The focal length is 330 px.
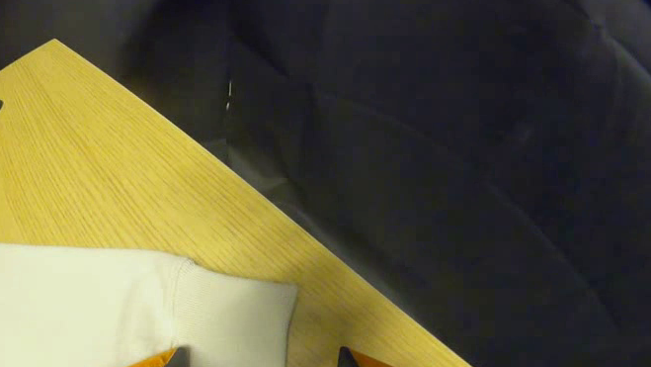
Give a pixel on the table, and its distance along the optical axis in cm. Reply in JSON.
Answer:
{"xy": [70, 168], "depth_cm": 17.1}

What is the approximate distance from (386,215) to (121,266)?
0.515 metres

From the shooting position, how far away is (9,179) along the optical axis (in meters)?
0.155

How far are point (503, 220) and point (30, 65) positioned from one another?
0.700 m

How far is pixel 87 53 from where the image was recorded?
1.235 feet

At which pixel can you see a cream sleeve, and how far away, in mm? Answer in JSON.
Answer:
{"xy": [41, 317], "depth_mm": 107}

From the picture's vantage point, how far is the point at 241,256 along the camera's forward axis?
0.515 ft

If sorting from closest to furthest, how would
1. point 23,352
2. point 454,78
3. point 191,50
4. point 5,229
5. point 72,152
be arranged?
point 23,352 → point 5,229 → point 72,152 → point 454,78 → point 191,50

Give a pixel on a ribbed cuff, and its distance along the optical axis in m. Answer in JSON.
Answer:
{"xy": [238, 346], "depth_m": 0.126}

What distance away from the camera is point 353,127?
52.0cm

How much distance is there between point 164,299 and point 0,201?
17.0 cm

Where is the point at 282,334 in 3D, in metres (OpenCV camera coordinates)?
(-0.018, 0.082, 0.134)

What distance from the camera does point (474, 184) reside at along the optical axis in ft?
1.338

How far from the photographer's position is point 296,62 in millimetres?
508

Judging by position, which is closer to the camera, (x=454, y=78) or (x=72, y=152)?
(x=72, y=152)

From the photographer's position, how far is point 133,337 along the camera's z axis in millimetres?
117

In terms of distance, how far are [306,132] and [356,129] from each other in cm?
13.5

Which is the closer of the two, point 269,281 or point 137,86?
point 269,281

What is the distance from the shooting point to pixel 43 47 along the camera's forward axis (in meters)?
0.292

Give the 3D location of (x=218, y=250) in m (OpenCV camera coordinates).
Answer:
(-0.056, 0.040, 0.157)
